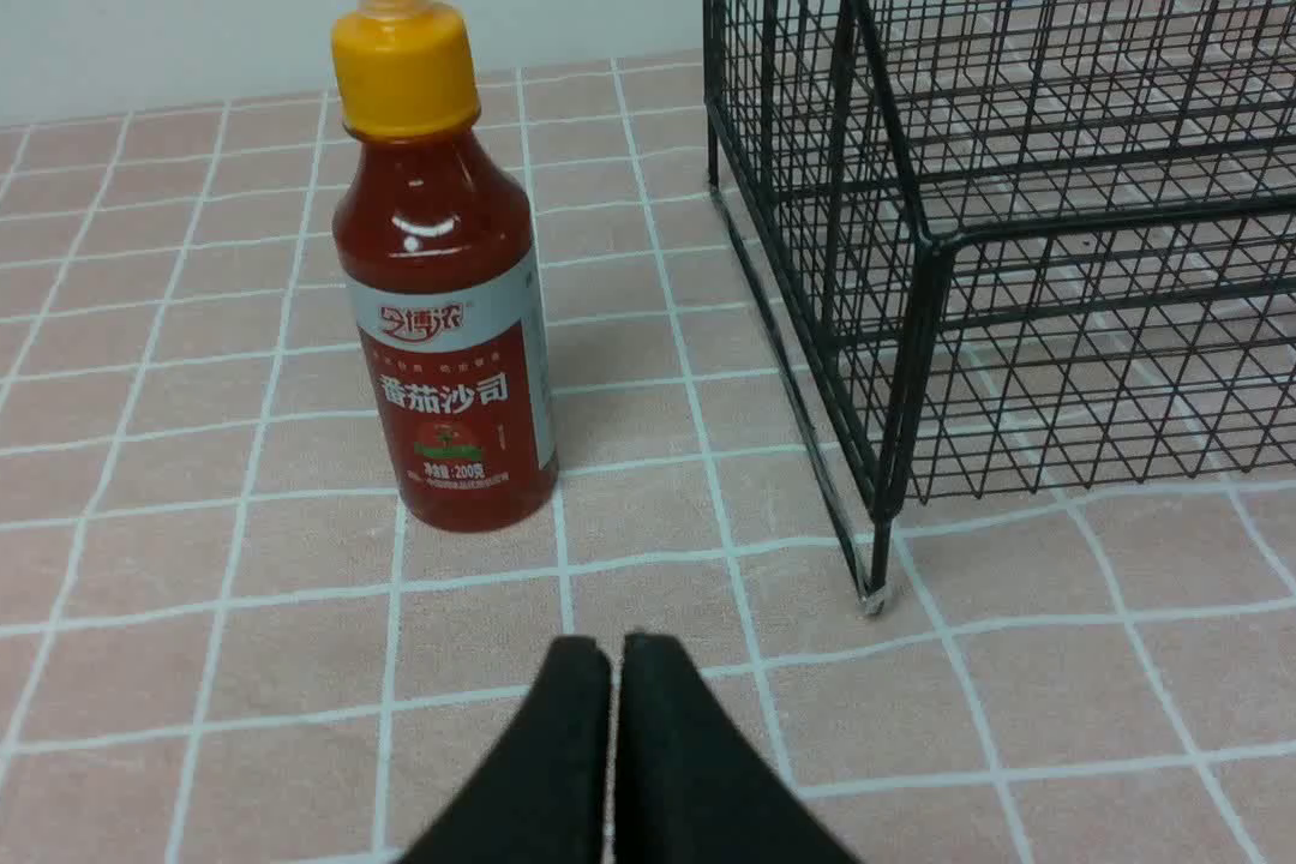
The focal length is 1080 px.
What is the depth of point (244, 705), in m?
0.28
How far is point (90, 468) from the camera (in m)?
0.34
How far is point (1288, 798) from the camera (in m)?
0.25
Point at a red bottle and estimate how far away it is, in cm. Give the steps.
Location: (435, 223)
Endpoints: (348, 274), (533, 252)
Span in pixels = sqrt((533 - 348)^2 + (274 - 252)^2) = 186 px
Real span ≈ 4.6 cm
Depth = focal length * real span / span in pixels = 1080 * 4.6 / 186 = 26.7 cm
